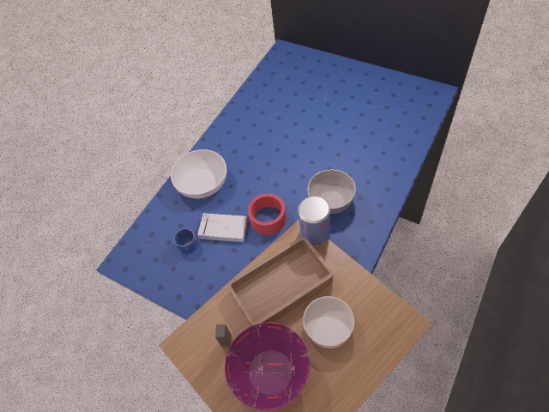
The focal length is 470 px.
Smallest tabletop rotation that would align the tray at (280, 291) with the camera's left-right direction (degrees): 33
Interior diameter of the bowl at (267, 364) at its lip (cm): 16.9
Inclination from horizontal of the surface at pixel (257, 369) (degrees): 0
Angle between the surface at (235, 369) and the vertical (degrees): 34
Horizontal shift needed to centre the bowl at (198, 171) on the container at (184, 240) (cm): 19.6
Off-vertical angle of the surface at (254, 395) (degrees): 43
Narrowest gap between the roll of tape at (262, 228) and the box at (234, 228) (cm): 0.7
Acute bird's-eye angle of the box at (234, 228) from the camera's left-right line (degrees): 8
